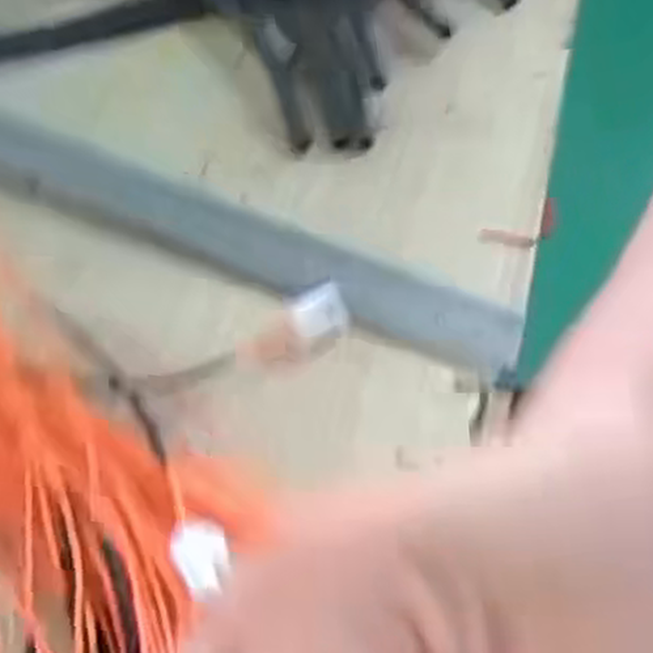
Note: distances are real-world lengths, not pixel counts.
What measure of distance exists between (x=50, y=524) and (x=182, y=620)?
0.174ft

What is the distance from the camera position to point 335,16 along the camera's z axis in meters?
0.407

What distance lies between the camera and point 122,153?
1.242ft

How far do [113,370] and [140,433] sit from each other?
23mm

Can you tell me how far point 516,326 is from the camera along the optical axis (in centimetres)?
32.1

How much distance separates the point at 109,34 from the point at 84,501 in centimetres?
22.9

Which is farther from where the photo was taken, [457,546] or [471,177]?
[471,177]

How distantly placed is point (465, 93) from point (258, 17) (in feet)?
0.305

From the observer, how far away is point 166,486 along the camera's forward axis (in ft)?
0.918

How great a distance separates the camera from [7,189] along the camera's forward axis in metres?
0.373

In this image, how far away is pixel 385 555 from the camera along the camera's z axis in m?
0.134

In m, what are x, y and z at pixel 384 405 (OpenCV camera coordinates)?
(0.017, 0.024, 0.307)

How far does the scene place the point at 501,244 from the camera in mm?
344

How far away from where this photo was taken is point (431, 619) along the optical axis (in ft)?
0.433

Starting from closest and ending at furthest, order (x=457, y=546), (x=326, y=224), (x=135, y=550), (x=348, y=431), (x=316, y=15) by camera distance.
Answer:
(x=457, y=546), (x=135, y=550), (x=348, y=431), (x=326, y=224), (x=316, y=15)

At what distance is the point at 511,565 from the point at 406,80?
0.916 ft

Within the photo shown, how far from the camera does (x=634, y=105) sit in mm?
1961

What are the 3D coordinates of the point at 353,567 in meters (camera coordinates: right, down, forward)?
(0.004, 0.032, 0.133)

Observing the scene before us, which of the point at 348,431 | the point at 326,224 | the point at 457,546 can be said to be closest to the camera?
the point at 457,546

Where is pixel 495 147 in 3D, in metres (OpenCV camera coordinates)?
(0.062, -0.066, 0.371)

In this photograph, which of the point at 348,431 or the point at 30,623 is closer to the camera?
the point at 30,623

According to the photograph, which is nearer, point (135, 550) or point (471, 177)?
point (135, 550)

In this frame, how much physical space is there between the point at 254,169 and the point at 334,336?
8.9cm
